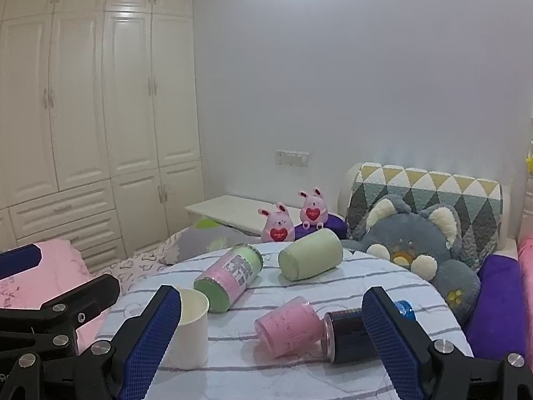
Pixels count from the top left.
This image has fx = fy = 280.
<question>Looking at the front of a transparency of this image, is the pale green cup at 311,255 on the right or left of the pink-and-green can at 229,278?</question>
<answer>right</answer>
<question>Between the pink-and-green can at 229,278 and the pale green cup at 311,255, which has the larger pixel column number, counting from the image's left edge: the pale green cup at 311,255 or the pink-and-green can at 229,278?</question>
<answer>the pale green cup</answer>
<question>If the photo is cropped starting at the lower edge, would the dark blue can at 349,336 be removed before the pale green cup at 311,255?</question>
<answer>yes</answer>
